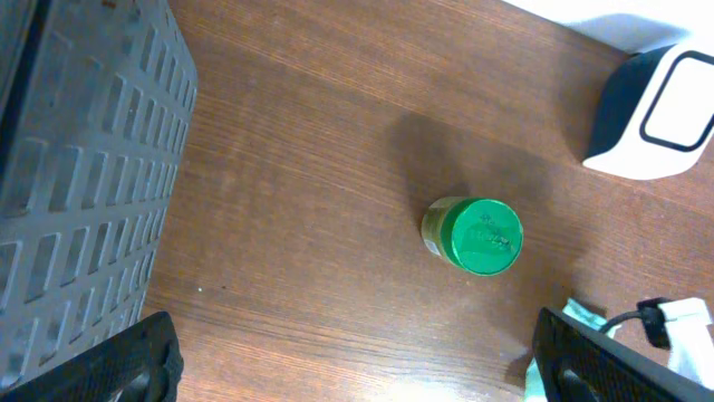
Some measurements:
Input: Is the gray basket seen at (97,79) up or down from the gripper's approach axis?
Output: Go up.
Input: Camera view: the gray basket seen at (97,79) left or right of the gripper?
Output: Hmm, left.
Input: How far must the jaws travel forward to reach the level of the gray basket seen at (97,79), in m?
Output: About 0.090m, forward only.
